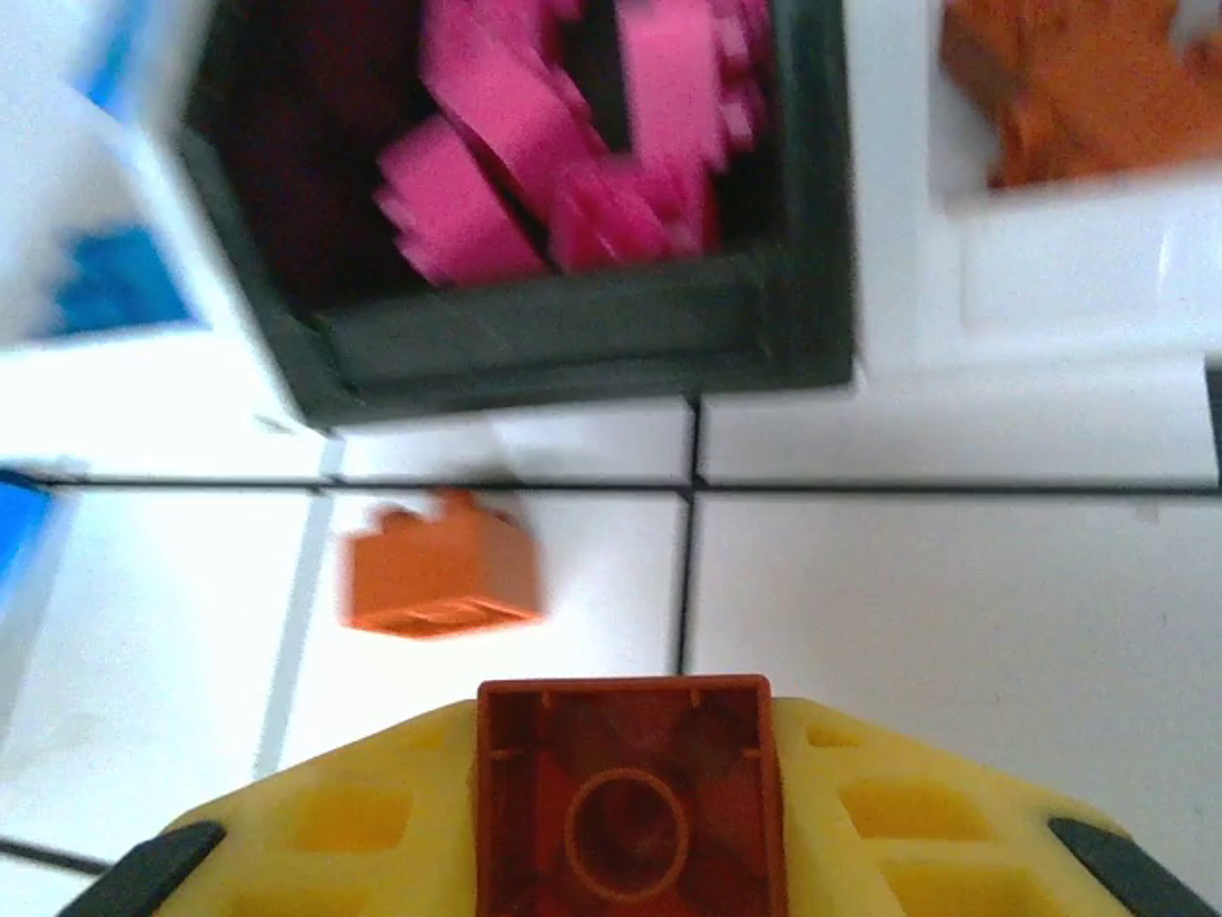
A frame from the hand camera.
Q: Compared to the orange-brown lego located at (461,572), which way vertically is the pink lego located at (461,237) in the image, down or up?
A: up
Q: Estimate the width of the orange-brown lego located at (461,572): is it above 8.2 centimeters?
A: no
